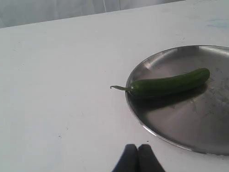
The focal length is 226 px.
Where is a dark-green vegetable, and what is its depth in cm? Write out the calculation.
Position in the image: (169, 83)
Edges: (127, 92), (209, 77)
Span in the image = sqrt((209 - 127)^2 + (92 - 77)^2) = 83 px
Real span ≈ 13.9 cm
Depth = focal length * real span / span in the image = 226 * 13.9 / 83 = 37.8 cm
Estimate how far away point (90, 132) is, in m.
0.317
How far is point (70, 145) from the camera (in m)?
0.302
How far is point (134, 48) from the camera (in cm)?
51.0
